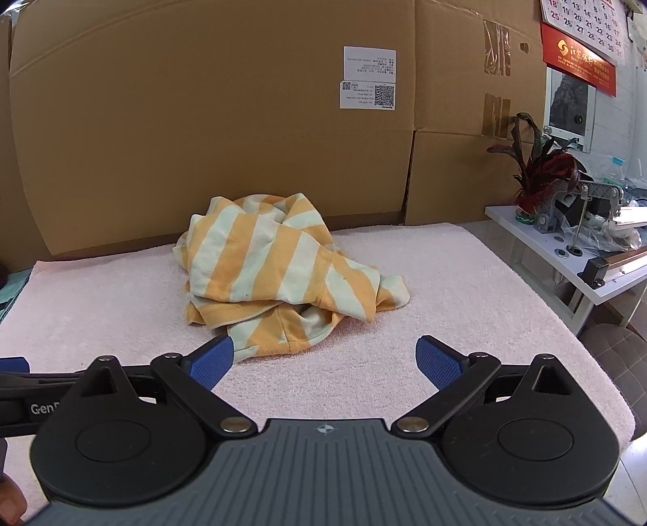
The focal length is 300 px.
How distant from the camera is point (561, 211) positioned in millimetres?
377

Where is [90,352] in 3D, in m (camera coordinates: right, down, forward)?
(-0.254, 0.101, 0.239)

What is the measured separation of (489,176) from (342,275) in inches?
14.34

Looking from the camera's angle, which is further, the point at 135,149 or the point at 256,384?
the point at 135,149

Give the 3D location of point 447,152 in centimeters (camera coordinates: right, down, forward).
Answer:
(19.4, -17.0, 42.6)

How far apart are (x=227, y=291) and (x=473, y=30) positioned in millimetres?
504

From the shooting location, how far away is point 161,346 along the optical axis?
0.253m

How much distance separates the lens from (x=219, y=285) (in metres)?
0.282

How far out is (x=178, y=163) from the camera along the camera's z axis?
1.265 ft

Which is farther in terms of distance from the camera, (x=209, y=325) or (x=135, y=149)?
(x=135, y=149)

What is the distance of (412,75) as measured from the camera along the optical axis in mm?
351

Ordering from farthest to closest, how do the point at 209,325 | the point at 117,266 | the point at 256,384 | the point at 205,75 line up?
the point at 117,266, the point at 205,75, the point at 209,325, the point at 256,384

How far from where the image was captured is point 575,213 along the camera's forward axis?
35.1cm

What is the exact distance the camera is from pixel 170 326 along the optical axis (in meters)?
0.280

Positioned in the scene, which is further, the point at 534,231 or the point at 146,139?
the point at 534,231

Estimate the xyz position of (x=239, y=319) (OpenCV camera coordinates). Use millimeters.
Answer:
(-78, 55, 265)

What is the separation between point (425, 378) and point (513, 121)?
1.523ft

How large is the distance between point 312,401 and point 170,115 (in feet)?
1.291

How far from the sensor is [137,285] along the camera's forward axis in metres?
0.344

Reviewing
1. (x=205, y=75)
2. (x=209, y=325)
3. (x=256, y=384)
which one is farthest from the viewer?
(x=205, y=75)

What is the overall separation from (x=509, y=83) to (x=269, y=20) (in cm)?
39.5

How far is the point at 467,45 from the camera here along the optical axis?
32.9 centimetres

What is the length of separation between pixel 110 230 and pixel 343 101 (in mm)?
440
